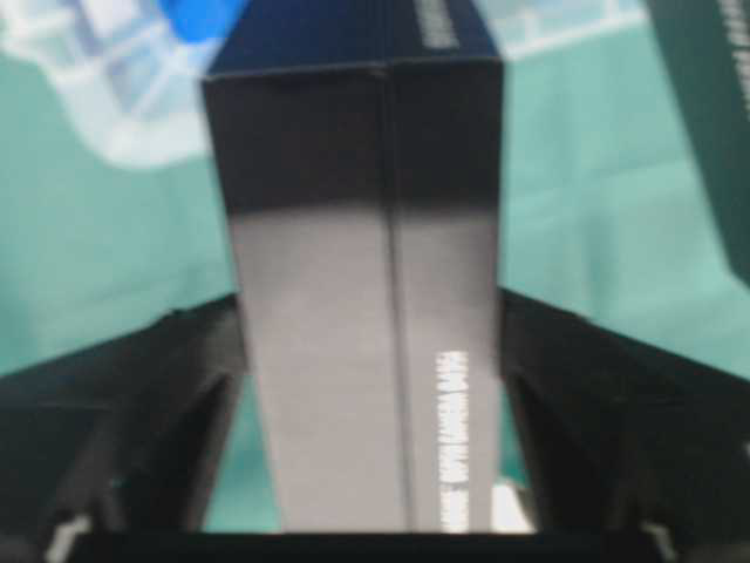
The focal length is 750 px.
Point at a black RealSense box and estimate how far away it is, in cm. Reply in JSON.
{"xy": [355, 108], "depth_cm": 11.8}
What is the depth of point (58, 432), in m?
0.091
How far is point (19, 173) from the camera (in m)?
0.446
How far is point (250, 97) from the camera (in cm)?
11.7
